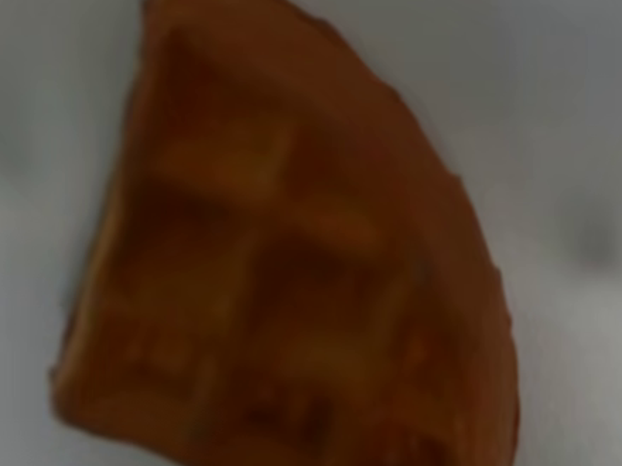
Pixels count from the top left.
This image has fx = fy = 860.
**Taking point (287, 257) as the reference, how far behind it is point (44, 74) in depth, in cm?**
3

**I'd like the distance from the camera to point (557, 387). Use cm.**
15

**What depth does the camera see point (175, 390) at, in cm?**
14

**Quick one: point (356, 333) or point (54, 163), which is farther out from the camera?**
point (54, 163)

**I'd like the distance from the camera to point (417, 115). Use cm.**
15

